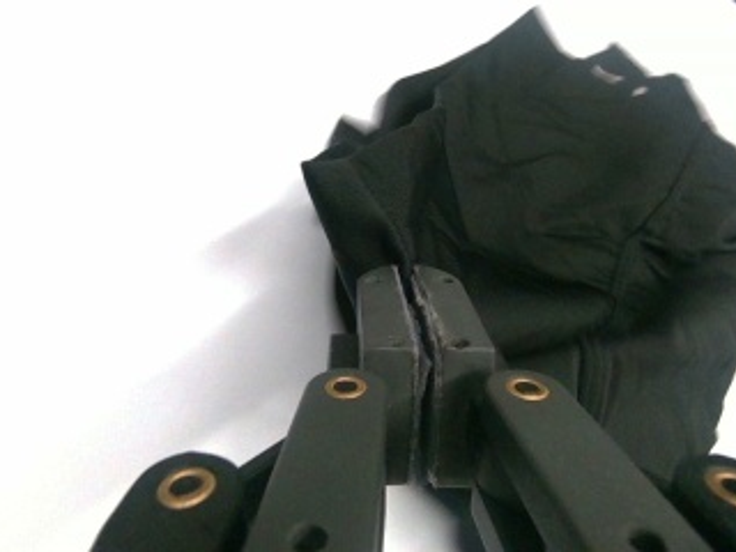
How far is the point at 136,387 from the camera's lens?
0.173 meters

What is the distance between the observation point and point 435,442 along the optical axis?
0.084 metres

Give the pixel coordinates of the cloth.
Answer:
(564, 208)

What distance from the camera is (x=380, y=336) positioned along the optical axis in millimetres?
85

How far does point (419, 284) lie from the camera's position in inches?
4.50

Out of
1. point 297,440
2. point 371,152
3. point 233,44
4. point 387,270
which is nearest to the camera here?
point 297,440

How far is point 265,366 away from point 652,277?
0.525 ft

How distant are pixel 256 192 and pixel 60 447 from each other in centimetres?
12.7

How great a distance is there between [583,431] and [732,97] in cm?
46.5

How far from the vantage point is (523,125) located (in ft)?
0.698

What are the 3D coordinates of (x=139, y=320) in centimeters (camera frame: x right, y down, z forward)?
(-8.5, 1.7, 18.5)

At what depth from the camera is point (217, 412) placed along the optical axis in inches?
6.93

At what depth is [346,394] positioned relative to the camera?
0.233ft

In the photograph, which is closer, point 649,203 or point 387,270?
point 387,270

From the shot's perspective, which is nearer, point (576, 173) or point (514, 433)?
point (514, 433)

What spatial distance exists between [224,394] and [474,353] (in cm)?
12.5

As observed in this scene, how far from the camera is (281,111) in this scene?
10.12 inches

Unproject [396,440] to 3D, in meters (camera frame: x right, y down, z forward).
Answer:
(0.005, 0.028, 0.084)
